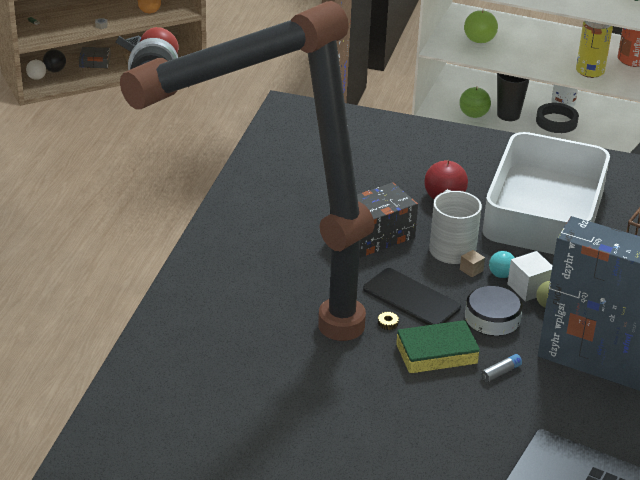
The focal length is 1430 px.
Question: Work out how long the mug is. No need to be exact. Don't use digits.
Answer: Twelve centimetres.

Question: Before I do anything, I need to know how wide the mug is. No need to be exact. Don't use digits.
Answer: Seven centimetres.

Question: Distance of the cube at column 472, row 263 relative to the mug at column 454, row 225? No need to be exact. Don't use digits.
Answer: Seven centimetres.

